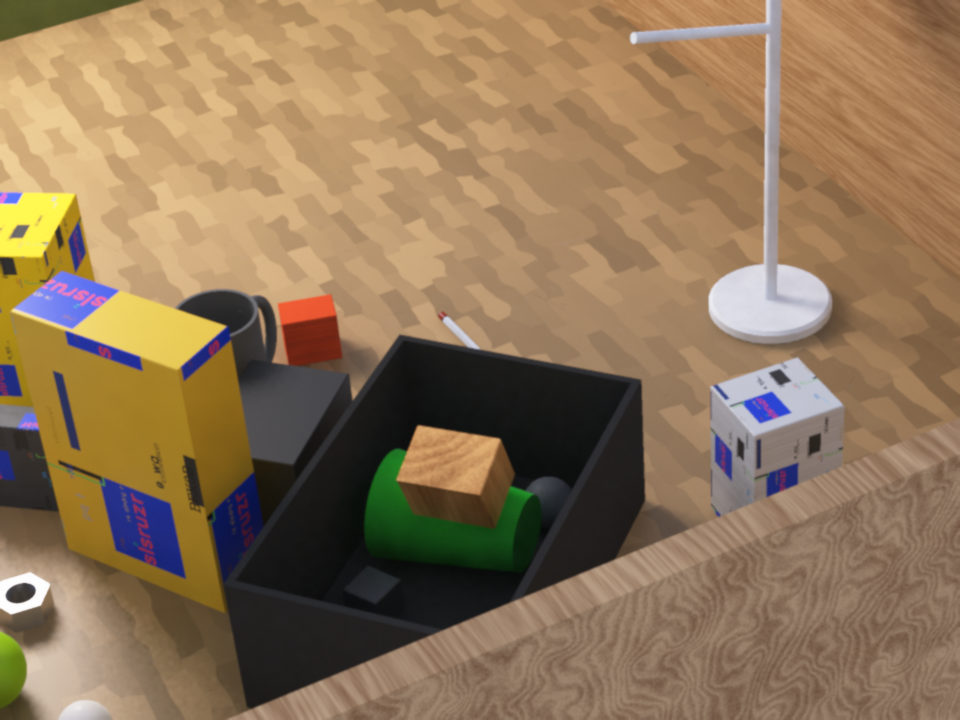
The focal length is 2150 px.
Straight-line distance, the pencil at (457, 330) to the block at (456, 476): 0.35 metres.
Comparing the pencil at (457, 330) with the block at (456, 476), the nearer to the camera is the block.
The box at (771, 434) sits 1.56 metres from the camera.
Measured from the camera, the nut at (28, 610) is 1.61 metres away.
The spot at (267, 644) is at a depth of 1.49 metres.
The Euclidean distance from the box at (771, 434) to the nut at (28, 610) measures 0.57 metres.
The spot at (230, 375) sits 1.54 metres from the camera.
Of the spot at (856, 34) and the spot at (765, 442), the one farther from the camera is the spot at (856, 34).
